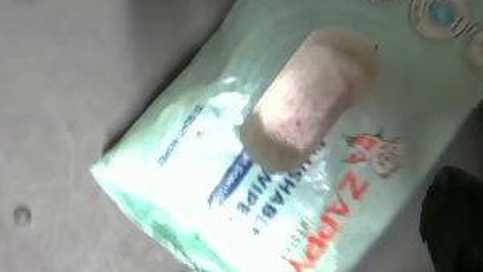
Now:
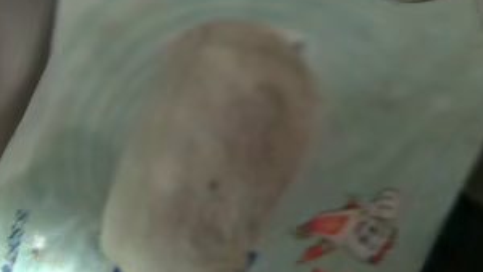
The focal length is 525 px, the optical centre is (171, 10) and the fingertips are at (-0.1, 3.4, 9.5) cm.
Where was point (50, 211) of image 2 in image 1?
[216, 105]
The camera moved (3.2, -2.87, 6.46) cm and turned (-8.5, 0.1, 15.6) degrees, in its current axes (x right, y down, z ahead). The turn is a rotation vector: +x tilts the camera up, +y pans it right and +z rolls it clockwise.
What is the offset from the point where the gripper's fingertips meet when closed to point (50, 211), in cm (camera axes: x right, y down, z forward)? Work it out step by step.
Same point in image 1: (216, 105)
Lens distortion: small
With the camera's turn undone = (216, 105) rotated by (8.5, -0.1, -15.6) degrees = (228, 12)
Parallax in y = 12 - 211 = -199 px
Pixels from centre = 12 - 10 = 2 px
Depth = (focal length * move down - pixels from centre * move ahead) / parallax = (525 * (-2.87) - 2 * 6.46) / (-199) = (-1506.75 - 12.92) / (-199) = -1519.67 / (-199) = 7.6 cm
Right of the camera = (x - centre x) * depth / focal length = (50 - 171) * 7.6 / 525 = -1.8 cm
Down from the camera = (y - centre y) * depth / focal length = (211 - 10) * 7.6 / 525 = 2.9 cm
Offset = (right, down, depth) - fingertips = (-1.8, 2.9, 7.6) - (-0.1, 3.4, 9.5) = (-1.7, -0.5, -1.9) cm
Between the fingers? maybe
